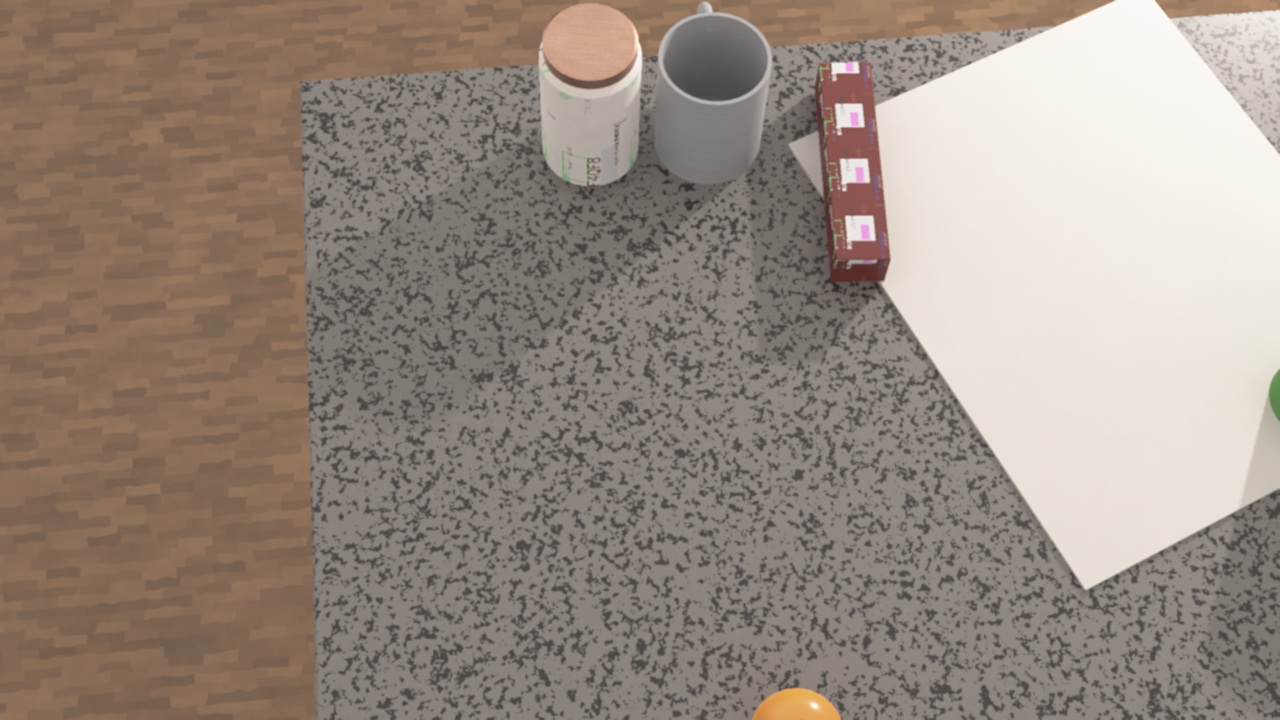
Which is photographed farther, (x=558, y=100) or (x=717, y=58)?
(x=717, y=58)

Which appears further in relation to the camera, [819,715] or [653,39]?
[653,39]

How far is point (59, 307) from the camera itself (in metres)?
2.310

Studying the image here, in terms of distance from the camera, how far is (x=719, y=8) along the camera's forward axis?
2554mm

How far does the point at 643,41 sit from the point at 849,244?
121.3 centimetres

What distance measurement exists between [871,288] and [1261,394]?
307 millimetres

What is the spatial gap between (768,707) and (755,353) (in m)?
0.296

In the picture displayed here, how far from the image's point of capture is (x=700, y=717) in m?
1.244

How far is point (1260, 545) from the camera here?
1.313 metres

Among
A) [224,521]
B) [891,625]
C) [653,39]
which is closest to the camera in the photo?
[891,625]

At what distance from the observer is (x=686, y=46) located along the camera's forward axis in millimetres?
1410

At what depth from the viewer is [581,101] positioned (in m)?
1.331

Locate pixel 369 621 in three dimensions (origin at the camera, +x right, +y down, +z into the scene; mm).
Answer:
(-192, 186, 1270)

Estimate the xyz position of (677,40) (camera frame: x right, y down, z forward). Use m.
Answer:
(0.029, -0.249, 1.394)

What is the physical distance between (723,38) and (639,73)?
0.098 m

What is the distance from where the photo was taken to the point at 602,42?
1325 millimetres

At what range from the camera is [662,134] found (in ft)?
4.658
